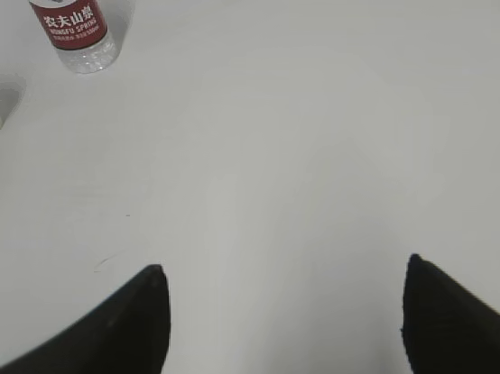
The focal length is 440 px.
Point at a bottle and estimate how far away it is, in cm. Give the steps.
Location: (73, 22)
Edge pixels: (51, 42), (103, 16)
Apparent span = √((103 - 51)² + (42 - 16)²) = 58 px
Real span ≈ 6.2 cm
Distance = focal length · real span / apparent span = 440 · 6.2 / 58 = 47.0 cm
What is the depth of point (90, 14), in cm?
47.4
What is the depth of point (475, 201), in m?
0.395
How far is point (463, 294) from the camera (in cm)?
9.9
